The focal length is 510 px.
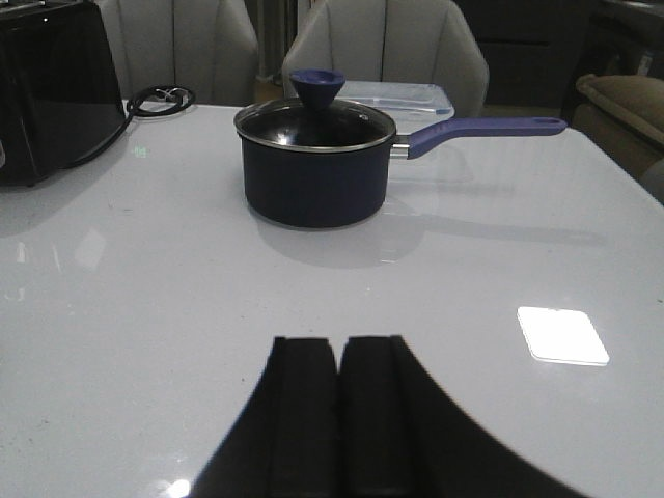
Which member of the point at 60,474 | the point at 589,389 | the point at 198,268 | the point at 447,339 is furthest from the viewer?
the point at 198,268

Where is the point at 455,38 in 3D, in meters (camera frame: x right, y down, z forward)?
(0.251, -0.391, 1.015)

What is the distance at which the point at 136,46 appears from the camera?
113.2cm

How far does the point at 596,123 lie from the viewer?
51.59 inches

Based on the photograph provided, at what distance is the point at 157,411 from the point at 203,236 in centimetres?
22.1

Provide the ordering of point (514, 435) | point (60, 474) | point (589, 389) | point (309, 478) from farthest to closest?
point (589, 389) > point (514, 435) > point (60, 474) > point (309, 478)

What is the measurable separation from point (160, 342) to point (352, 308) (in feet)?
0.497

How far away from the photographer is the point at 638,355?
0.388 metres

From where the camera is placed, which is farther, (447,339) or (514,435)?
(447,339)

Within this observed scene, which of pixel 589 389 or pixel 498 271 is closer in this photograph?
pixel 589 389

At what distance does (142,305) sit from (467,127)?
1.180 feet

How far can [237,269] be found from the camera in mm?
465

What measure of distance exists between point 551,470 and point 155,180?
0.515m

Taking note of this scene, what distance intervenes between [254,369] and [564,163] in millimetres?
571

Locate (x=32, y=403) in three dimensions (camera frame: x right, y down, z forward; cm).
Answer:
(-18.7, 10.5, 32.6)

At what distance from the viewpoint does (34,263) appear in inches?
18.18

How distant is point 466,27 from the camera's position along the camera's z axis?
3.335ft

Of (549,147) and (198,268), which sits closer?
(198,268)

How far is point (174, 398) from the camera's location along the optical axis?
1.094 ft

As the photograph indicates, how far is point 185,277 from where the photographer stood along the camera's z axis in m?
0.450

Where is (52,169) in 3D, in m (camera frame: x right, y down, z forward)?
(-0.322, -0.079, 0.601)

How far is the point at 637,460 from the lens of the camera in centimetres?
30.6

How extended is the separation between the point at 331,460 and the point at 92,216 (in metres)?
0.530
